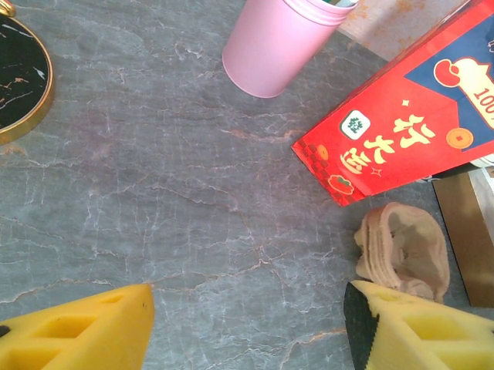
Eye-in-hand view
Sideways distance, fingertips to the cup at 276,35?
Right: 3 centimetres
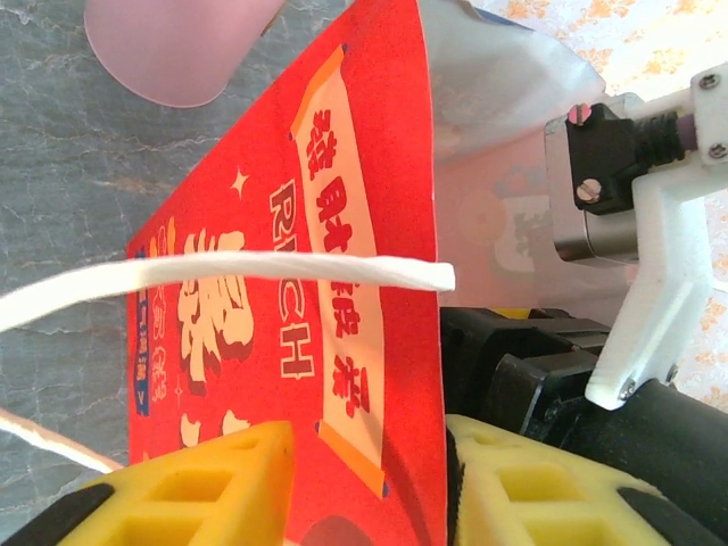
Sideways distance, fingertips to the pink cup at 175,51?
Left: 12 centimetres
